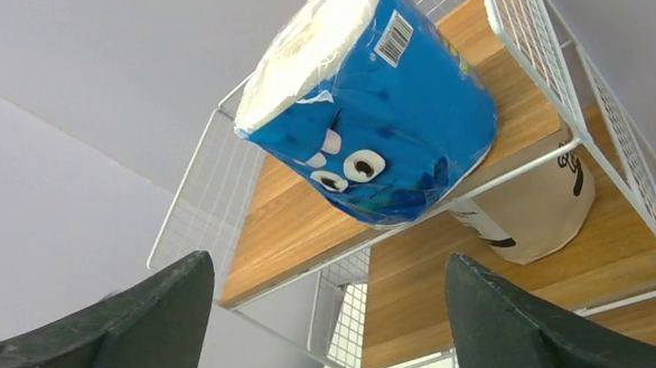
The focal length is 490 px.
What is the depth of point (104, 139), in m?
0.751
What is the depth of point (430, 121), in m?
0.236
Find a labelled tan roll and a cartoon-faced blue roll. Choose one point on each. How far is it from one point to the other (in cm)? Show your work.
Labelled tan roll: at (527, 214), depth ~ 35.9 cm
Cartoon-faced blue roll: at (369, 107), depth ~ 22.4 cm
Gap in the image plane ~ 13.6 cm
Depth gap = 35.9 - 22.4 = 13.5 cm
Straight-line distance = sqrt(gap in the image plane**2 + depth gap**2) = sqrt(13.6**2 + 13.5**2) = 19.2 cm
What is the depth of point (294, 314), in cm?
95.9
